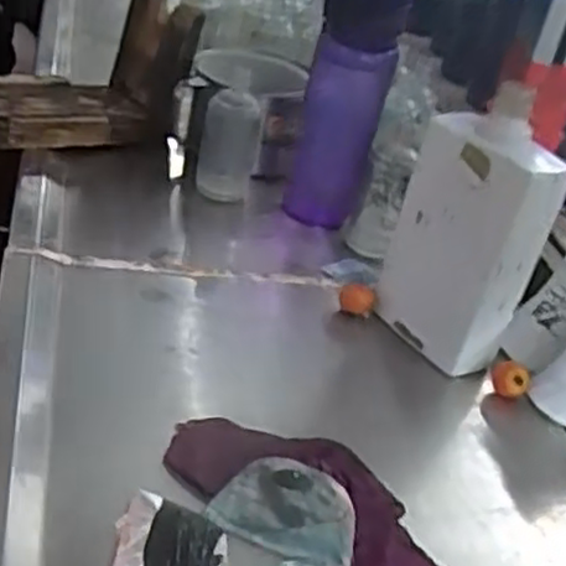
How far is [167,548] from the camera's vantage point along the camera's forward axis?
462 mm

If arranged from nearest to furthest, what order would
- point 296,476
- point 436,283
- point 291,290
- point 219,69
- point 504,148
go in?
point 296,476
point 504,148
point 436,283
point 291,290
point 219,69

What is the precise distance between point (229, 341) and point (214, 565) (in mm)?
238

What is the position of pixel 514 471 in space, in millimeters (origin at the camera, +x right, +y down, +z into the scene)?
(163, 135, 624)

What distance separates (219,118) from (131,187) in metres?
0.110

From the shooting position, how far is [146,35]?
98.7cm

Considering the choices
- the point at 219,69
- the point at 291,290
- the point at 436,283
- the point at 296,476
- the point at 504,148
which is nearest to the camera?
the point at 296,476

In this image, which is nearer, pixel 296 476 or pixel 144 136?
pixel 296 476

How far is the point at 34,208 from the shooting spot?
0.845 m

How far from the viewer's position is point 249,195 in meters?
0.871

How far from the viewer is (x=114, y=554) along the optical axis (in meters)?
0.458

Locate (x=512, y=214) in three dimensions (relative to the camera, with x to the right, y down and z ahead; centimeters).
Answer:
(15.8, -4.5, 63.4)

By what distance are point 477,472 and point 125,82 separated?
24.55 inches

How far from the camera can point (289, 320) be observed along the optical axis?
0.716 m

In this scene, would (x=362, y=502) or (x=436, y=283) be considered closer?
(x=362, y=502)

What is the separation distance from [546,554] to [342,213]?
41.5cm

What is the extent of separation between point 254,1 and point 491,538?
2.728 feet

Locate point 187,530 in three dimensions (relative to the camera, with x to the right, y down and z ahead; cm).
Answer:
(-5.4, 14.0, 47.5)

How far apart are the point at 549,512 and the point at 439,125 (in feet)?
0.939

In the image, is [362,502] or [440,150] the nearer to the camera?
[362,502]

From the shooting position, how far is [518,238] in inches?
25.17

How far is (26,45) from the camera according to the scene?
80.09 inches

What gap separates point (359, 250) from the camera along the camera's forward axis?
0.877 meters
